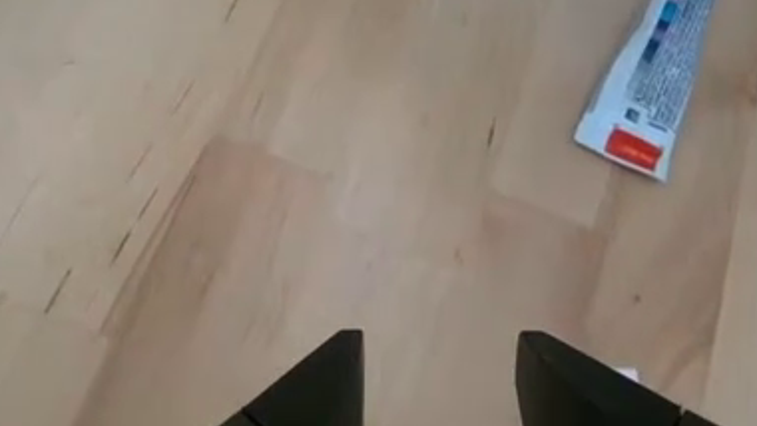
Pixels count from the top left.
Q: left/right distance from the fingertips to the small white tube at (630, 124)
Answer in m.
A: right 0.078 m
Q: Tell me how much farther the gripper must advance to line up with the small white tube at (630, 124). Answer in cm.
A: 13.9 cm
